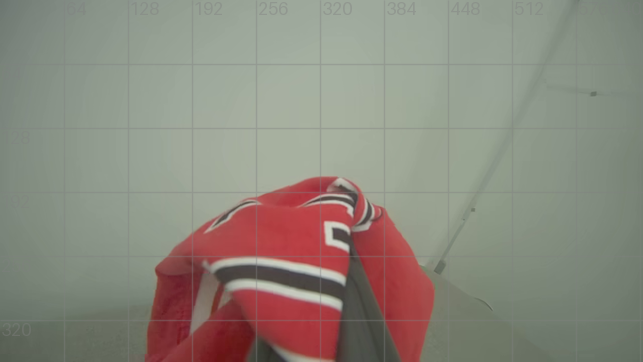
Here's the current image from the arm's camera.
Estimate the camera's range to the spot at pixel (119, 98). 32.6cm
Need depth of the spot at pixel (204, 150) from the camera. 40.3cm
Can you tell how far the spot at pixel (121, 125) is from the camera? 34.1cm
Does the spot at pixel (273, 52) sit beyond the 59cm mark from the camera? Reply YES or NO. NO
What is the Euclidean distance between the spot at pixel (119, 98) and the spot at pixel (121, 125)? 3.7cm
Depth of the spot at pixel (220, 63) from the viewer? 36.2cm
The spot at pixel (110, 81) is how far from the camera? 31.2cm
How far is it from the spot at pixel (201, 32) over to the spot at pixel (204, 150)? 16.7cm
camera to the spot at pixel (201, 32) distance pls 33.4cm
